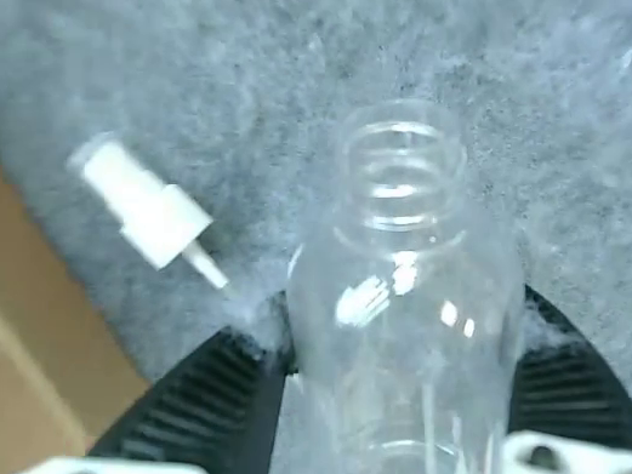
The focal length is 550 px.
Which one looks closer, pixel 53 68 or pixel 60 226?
pixel 53 68

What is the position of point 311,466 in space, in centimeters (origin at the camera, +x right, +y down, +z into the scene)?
(-0.2, 9.2, 22.3)

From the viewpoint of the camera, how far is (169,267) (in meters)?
0.19

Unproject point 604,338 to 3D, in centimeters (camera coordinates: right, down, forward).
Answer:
(9.7, 3.4, 18.3)

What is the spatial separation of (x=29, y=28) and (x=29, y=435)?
0.539 ft

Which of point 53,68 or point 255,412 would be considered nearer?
point 255,412

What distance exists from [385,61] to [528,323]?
3.32 inches

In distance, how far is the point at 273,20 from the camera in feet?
0.49

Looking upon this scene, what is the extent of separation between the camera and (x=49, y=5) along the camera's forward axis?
0.16 metres

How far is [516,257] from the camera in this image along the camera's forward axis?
0.17 m

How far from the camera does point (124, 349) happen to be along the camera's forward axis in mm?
204

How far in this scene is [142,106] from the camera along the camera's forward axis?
0.17 m

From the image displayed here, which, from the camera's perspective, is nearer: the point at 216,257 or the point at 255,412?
the point at 255,412

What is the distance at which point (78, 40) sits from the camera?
16.0 centimetres

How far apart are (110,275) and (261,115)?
81mm

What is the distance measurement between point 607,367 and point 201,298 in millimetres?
136

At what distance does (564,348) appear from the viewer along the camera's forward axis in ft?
0.33

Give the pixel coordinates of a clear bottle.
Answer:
(400, 297)
